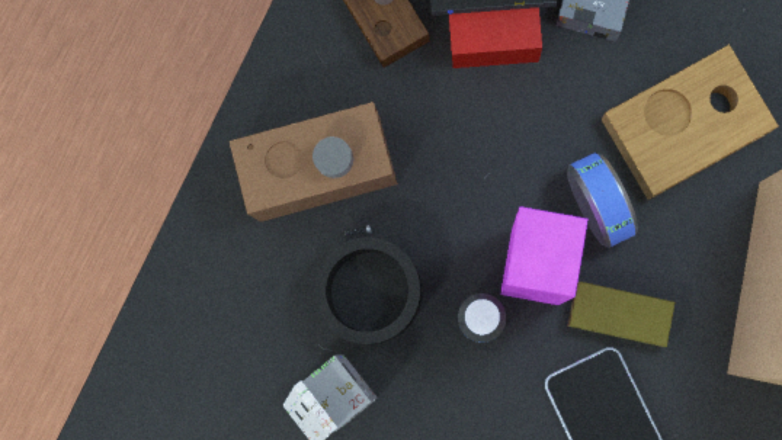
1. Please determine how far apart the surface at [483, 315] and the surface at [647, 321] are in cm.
17.5
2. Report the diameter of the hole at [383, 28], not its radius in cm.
1.6
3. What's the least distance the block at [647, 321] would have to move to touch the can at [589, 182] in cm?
3.7
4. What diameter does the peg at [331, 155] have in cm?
3.5
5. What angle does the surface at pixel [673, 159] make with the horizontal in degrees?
0
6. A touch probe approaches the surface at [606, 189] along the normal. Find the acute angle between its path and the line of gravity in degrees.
6
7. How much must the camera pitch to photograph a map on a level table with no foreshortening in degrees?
7
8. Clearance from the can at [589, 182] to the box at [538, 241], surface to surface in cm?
2.2
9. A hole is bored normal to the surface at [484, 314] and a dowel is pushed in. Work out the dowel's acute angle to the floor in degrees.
90
